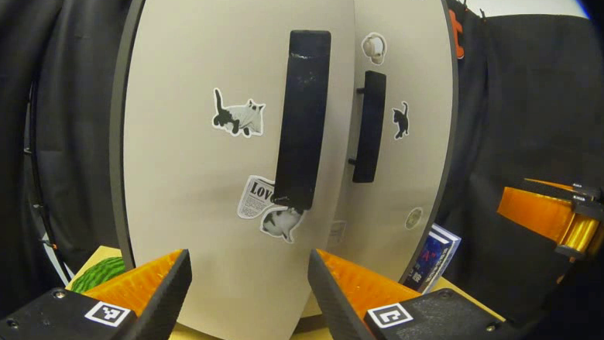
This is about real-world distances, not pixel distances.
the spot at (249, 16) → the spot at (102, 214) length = 74.3 cm
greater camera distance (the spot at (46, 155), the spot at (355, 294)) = the spot at (46, 155)
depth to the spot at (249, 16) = 14.3 cm
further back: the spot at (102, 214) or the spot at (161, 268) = the spot at (102, 214)
